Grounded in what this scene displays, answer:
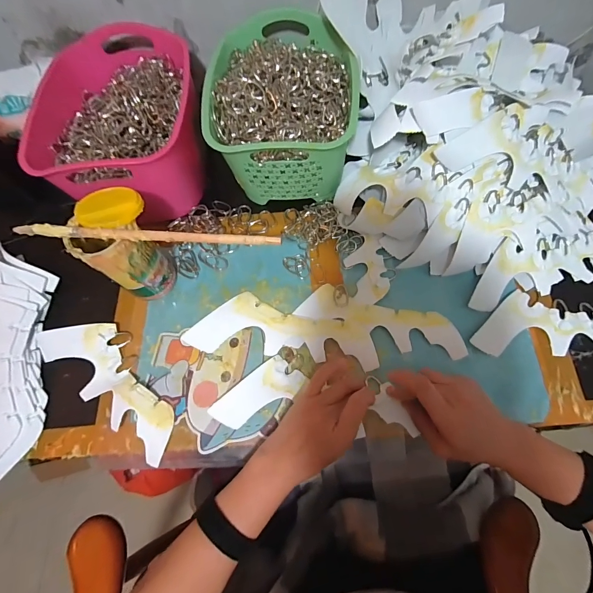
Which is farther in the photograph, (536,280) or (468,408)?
(536,280)

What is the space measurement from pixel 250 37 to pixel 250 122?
170 mm

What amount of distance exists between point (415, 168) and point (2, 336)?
0.571m

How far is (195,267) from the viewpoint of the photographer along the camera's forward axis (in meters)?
0.485

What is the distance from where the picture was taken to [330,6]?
0.445 metres

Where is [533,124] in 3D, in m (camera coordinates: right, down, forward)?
(0.312, -0.224, 0.402)

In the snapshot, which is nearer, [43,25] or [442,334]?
[442,334]

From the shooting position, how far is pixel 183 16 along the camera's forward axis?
52.5 cm

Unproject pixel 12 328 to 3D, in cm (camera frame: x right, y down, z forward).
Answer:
(-35.2, 4.1, 45.9)

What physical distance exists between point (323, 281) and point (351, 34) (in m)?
0.366

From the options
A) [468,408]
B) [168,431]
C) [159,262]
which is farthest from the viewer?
[159,262]

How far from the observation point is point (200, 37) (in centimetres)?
55.0

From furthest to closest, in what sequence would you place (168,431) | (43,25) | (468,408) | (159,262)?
(43,25), (159,262), (168,431), (468,408)

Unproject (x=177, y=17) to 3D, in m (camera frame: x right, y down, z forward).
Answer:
(-0.175, -0.421, 0.526)

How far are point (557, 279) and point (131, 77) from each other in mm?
655

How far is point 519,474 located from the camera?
300 millimetres

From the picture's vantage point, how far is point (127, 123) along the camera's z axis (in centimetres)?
49.3

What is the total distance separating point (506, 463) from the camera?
302 millimetres

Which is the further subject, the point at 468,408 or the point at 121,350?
the point at 121,350

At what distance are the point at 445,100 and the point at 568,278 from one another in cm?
28.1

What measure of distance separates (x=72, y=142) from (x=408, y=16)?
1.706 feet

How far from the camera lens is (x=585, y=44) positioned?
52.7 centimetres

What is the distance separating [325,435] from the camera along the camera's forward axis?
308 millimetres
